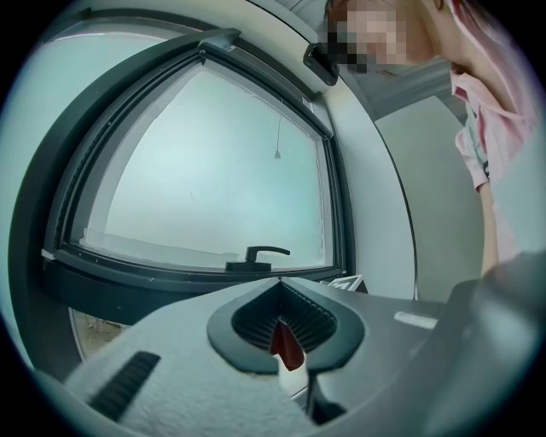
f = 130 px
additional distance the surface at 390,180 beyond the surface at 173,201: 21.2 cm
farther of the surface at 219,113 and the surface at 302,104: the surface at 302,104
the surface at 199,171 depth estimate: 29.0 cm
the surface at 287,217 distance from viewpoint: 45.4 cm
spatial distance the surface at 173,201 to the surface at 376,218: 72.0 cm
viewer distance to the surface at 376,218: 48.4 cm
